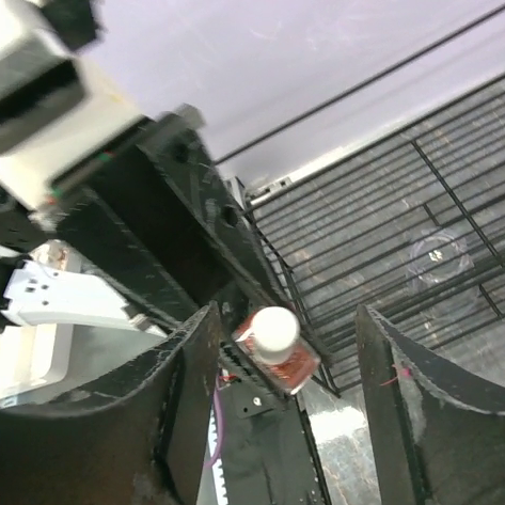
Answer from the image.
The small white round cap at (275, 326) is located 0.008 m from the end effector's fingertips.
